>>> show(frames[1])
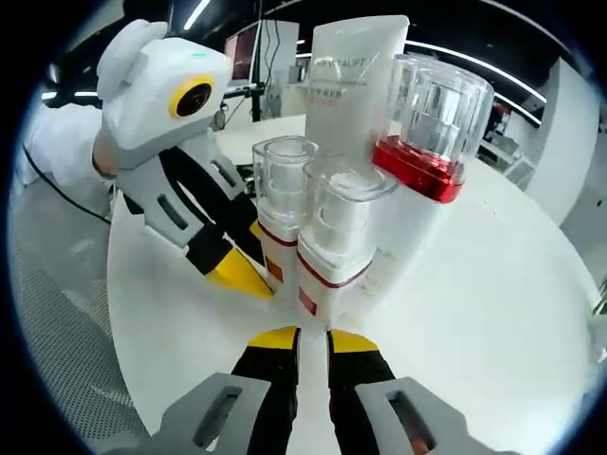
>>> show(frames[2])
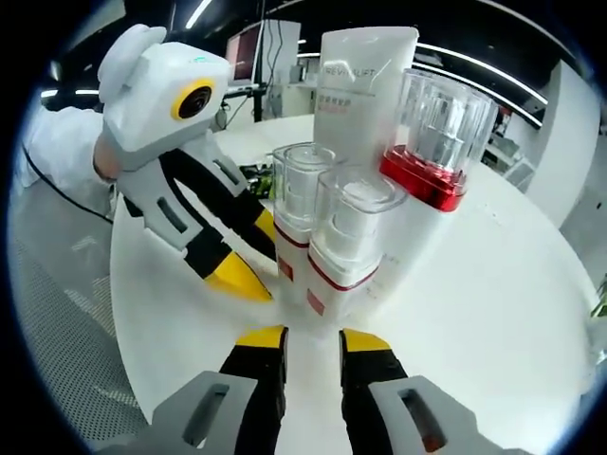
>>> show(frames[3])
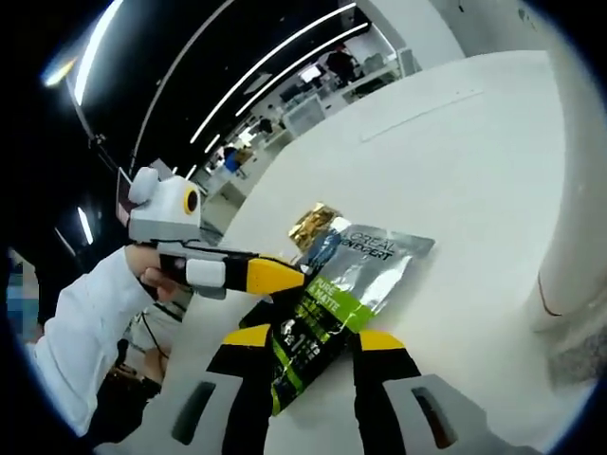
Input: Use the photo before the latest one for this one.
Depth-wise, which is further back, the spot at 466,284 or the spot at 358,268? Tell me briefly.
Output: the spot at 466,284
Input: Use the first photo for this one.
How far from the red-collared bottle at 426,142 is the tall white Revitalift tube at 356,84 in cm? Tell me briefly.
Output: Estimated: 4.0 cm.
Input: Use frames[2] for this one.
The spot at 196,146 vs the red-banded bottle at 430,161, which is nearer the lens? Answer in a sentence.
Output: That would be the red-banded bottle at 430,161.
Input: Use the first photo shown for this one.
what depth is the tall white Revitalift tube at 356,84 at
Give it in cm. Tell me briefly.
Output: 6.7 cm, roughly.
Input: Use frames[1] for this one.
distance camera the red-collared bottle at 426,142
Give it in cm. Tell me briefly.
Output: Close to 5.8 cm.
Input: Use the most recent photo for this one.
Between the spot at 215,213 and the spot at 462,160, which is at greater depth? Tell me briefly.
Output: The spot at 215,213, by depth.
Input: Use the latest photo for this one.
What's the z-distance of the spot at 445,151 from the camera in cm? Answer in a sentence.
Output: I'd estimate 17.7 cm.
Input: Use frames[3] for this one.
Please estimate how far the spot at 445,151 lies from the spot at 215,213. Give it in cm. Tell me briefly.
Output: 375.0 cm
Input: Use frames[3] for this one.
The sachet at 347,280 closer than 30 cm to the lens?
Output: yes
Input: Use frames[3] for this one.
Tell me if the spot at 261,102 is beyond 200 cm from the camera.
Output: yes
